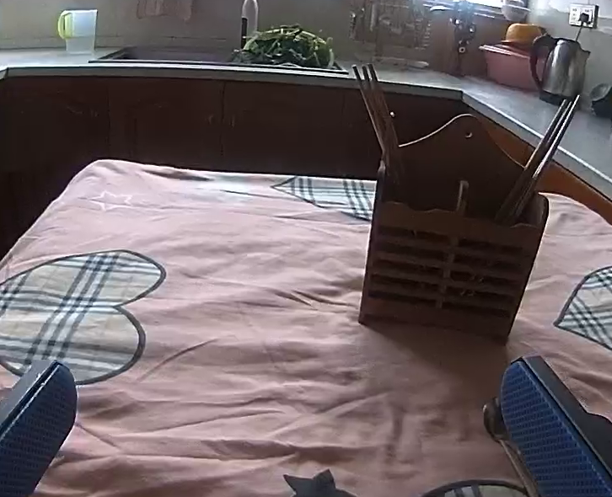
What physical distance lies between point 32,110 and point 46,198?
29.7cm

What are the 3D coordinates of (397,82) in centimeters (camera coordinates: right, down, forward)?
(27.5, -49.1, 148.0)

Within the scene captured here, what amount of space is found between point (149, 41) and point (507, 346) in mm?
1840

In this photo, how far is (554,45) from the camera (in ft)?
4.89

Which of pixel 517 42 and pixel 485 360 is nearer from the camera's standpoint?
pixel 485 360

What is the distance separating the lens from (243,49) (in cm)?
163.1

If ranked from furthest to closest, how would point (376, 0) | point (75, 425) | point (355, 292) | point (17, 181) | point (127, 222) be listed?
point (376, 0), point (17, 181), point (127, 222), point (355, 292), point (75, 425)

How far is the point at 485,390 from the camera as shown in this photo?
0.39 m

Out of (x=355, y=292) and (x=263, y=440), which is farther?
(x=355, y=292)

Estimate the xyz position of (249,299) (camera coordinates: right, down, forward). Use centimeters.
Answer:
(-5.1, 4.7, 47.5)

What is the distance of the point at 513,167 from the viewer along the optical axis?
17.46 inches

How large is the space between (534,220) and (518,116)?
909mm

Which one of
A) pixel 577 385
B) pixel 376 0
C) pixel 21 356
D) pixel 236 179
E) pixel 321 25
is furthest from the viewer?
pixel 321 25

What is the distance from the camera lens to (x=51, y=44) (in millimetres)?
1838

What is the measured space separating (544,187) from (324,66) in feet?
2.89

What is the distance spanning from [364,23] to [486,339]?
5.072 feet

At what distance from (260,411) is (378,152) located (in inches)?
51.24

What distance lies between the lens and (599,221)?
0.72 m

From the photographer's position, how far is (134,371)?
36.6 cm

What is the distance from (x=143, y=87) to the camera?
56.01 inches

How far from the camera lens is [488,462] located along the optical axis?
0.32 m

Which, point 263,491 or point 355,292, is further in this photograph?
point 355,292

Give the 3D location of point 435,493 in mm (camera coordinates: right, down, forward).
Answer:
(81, 154, 294)
